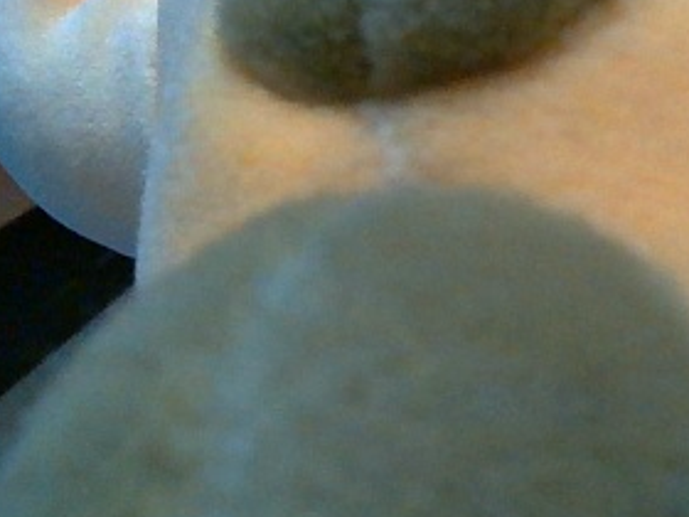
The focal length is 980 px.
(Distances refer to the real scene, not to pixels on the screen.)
Checking: how far is the spot at (545, 471) from the spot at (350, 301)?
1.9 centimetres.
Checking: how far is the spot at (431, 436) from the spot at (458, 331)?
0.8 centimetres.
Checking: how far is the spot at (308, 424) from the spot at (623, 392)?
2.3 centimetres.
